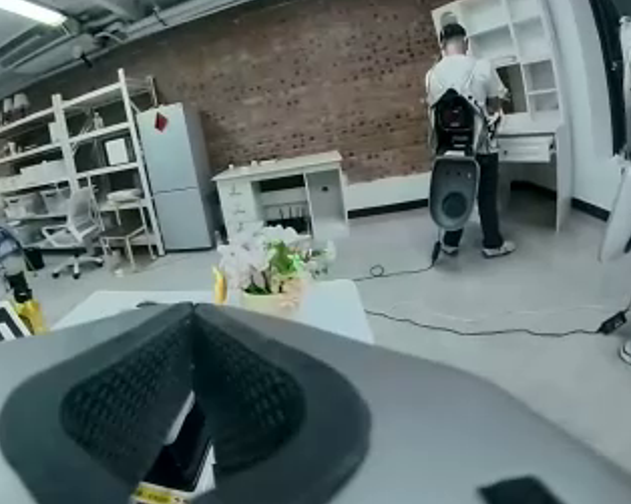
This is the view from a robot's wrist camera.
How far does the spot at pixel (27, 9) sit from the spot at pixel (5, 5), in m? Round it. 0.2 metres
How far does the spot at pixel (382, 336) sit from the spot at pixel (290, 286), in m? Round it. 1.4 metres
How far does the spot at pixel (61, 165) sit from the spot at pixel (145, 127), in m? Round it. 1.3 metres
